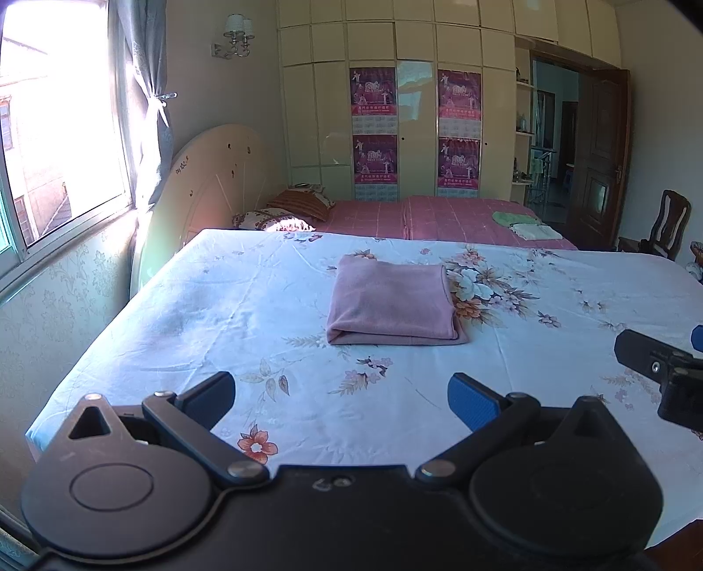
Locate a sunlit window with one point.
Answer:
(52, 132)

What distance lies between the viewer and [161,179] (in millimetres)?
1055

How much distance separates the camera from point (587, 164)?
2.703 m

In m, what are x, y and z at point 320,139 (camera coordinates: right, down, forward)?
(-0.203, -1.403, 2.657)

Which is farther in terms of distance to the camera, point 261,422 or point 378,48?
point 378,48

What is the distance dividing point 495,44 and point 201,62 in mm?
2392

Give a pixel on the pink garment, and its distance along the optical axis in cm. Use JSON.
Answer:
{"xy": [391, 303], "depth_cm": 60.5}

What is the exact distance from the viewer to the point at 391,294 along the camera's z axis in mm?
626

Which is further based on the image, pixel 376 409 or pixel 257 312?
pixel 257 312

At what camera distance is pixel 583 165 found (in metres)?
2.766

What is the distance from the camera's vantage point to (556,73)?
3328 mm

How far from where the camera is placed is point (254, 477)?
5.6 centimetres

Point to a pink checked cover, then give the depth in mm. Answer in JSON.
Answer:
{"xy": [440, 215], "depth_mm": 1928}

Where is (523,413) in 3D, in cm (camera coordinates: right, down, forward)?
(5.2, 3.3, 8.0)

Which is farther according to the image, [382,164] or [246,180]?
[382,164]

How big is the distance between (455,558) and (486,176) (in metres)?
3.133

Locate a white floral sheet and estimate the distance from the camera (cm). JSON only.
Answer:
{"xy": [185, 308], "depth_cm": 65.1}

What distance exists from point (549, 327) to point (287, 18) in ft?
9.887

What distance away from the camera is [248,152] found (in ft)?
6.130

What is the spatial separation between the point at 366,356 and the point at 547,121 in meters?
5.845

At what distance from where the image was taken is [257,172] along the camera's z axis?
2.043 metres
